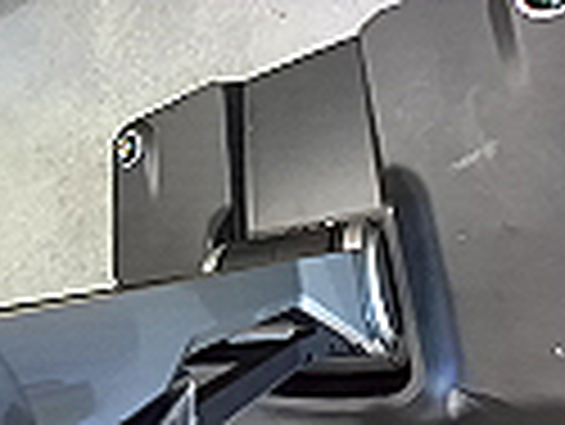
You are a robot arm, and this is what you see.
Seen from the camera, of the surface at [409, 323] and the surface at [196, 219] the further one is the surface at [196, 219].
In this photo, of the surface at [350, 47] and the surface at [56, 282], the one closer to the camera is the surface at [350, 47].
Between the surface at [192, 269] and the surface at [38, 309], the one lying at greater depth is the surface at [192, 269].
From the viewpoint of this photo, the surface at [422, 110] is 41.6 cm away.
